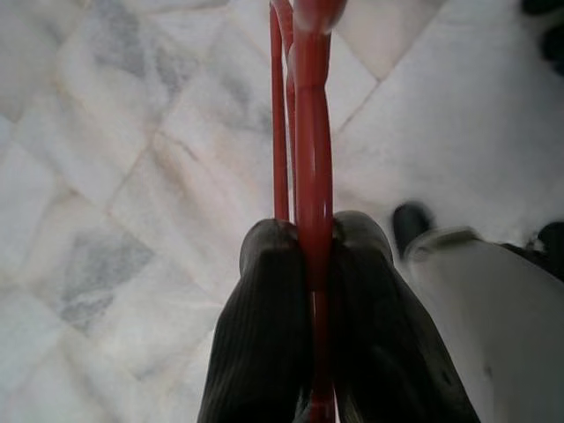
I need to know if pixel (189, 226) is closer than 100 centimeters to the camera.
yes
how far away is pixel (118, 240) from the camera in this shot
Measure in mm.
730 millimeters
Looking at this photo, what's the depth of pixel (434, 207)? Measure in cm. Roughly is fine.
61 centimeters
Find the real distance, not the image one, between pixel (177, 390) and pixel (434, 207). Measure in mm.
630 millimeters
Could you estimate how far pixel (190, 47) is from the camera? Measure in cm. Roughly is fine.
66 centimeters
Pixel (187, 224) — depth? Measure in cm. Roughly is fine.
69 centimeters
